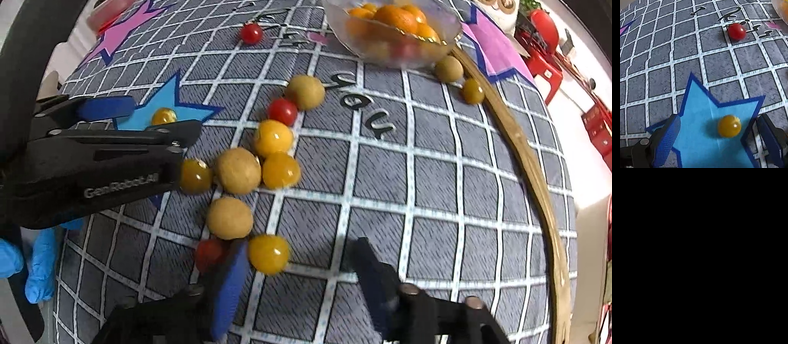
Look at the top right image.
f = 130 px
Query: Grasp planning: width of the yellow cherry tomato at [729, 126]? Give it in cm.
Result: about 2 centimeters
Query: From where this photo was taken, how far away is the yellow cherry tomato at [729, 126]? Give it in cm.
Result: about 10 centimeters
